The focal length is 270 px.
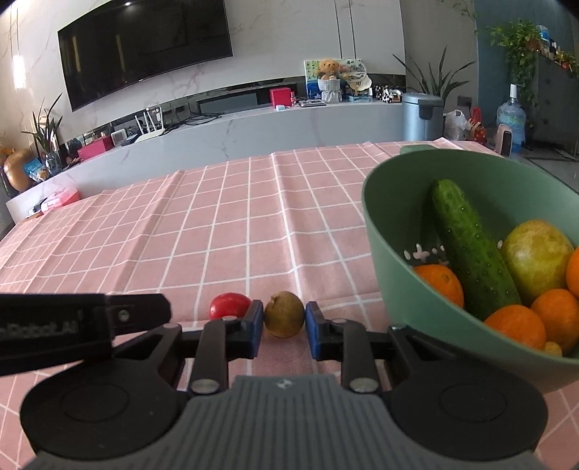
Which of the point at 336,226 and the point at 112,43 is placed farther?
the point at 112,43

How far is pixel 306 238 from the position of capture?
0.24 metres

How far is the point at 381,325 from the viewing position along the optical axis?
0.15 meters

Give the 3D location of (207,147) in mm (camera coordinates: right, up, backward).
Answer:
(-462, 567, -1478)

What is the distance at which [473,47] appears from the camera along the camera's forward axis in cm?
131.0

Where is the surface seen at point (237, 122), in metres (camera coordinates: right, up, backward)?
(-0.274, 0.693, -1.417)

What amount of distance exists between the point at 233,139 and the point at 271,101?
40.7cm

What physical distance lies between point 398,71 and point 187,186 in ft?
6.01

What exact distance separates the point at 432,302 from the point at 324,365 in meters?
0.09

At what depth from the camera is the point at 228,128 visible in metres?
1.43

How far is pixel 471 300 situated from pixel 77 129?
7.653 feet

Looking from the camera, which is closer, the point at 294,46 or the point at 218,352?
the point at 218,352

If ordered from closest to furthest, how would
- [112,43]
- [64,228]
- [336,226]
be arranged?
[336,226], [64,228], [112,43]

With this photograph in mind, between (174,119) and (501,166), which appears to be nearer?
(501,166)

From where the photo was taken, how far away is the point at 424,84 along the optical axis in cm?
140.2

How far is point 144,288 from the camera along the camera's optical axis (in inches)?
8.29

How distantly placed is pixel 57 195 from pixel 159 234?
182.0cm

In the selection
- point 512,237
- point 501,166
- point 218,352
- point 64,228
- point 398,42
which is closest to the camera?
point 218,352

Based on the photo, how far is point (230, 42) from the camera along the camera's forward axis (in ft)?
4.12

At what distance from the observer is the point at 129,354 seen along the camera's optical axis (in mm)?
69

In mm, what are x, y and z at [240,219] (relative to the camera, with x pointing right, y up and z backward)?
(-48, 26, -284)

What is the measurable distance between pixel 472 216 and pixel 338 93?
5.386 feet

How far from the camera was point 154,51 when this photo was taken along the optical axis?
1.20 m
